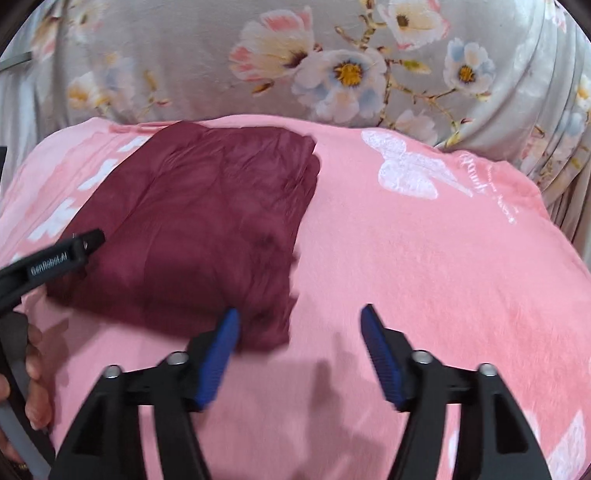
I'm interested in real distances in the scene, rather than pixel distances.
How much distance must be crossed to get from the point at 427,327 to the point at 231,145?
10.12 inches

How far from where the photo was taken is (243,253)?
5.39 inches

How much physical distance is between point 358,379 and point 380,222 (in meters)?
0.19

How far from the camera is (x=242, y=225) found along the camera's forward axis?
152mm

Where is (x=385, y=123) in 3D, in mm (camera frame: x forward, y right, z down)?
(538, 228, -303)

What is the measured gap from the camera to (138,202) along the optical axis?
0.20 meters

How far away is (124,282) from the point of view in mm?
123

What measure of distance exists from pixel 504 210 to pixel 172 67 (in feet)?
2.62

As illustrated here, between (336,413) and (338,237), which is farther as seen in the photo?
(338,237)

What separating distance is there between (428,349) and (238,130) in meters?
0.30

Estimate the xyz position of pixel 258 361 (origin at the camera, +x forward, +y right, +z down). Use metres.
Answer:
(0.141, -0.024, 0.079)

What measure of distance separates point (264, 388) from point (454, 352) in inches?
5.80

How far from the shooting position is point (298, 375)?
13.6 cm

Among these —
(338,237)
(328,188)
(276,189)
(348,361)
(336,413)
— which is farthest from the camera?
(328,188)

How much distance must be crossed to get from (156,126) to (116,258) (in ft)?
1.84

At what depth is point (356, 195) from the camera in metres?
0.32

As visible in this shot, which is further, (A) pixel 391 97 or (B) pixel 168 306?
(A) pixel 391 97

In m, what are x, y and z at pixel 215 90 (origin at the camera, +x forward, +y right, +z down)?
(0.471, -0.189, -0.356)

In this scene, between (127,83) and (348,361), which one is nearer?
(348,361)

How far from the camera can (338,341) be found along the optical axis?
0.514ft

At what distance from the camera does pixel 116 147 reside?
0.44 m

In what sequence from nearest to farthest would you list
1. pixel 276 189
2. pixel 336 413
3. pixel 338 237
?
1. pixel 336 413
2. pixel 276 189
3. pixel 338 237

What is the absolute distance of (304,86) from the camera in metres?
0.48
